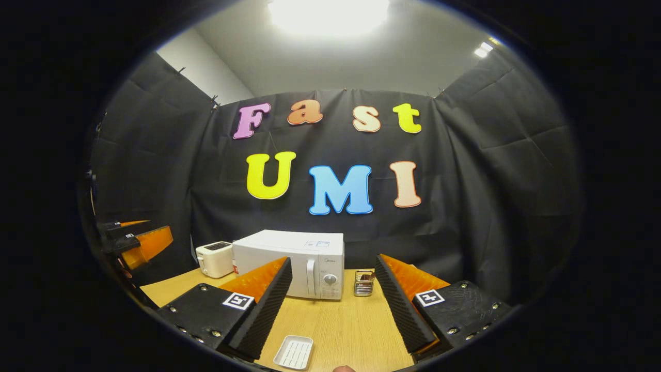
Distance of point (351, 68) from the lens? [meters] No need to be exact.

1.64m or so.

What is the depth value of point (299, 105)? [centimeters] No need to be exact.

About 100cm.

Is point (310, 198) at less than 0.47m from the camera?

No.

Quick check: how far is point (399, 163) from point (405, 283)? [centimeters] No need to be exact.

93cm or so.

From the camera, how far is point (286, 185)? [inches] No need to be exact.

That's 36in.

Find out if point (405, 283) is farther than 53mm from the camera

Yes.

